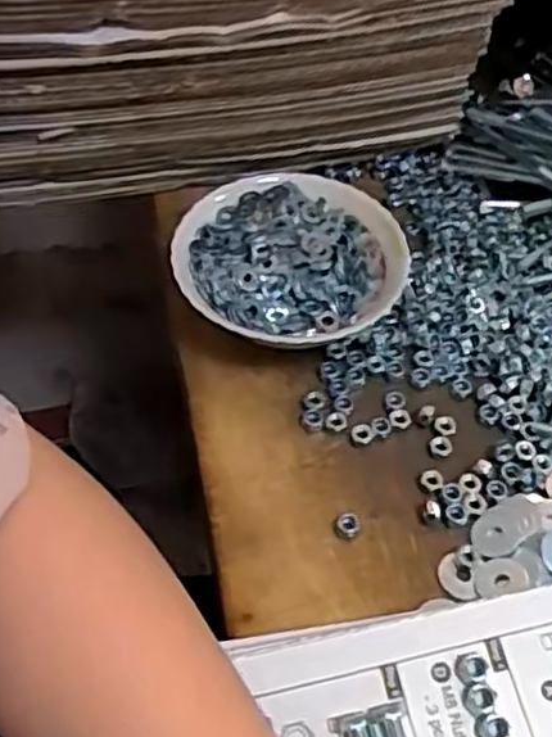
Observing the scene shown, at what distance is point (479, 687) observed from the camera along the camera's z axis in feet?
1.182

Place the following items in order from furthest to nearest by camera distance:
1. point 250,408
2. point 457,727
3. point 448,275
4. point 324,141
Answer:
point 324,141, point 448,275, point 250,408, point 457,727

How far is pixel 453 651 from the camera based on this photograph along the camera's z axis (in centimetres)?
37.4

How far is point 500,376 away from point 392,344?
0.235 feet

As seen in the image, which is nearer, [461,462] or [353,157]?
[461,462]

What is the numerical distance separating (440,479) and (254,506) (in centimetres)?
10.8

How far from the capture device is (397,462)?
1.584 feet

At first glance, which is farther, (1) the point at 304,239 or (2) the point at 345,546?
(1) the point at 304,239

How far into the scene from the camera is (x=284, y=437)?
494mm

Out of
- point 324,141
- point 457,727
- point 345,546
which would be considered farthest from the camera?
point 324,141

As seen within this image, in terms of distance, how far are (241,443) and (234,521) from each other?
50 millimetres

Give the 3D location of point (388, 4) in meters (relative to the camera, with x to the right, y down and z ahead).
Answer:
(0.076, -0.247, 0.544)

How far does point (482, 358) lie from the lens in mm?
520

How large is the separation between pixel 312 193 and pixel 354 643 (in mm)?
304

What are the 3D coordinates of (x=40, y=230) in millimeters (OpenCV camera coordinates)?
(-262, -154, 930)

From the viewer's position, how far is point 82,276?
0.988m

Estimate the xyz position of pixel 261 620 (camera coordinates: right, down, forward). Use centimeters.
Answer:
(-0.7, 12.9, 42.6)

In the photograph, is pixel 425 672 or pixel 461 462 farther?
pixel 461 462

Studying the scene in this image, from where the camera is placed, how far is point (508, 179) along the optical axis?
63.2 cm

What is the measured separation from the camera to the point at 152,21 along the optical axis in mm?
515

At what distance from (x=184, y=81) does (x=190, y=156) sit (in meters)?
0.063

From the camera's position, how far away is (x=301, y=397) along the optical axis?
50.6cm

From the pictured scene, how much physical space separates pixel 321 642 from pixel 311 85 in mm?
382
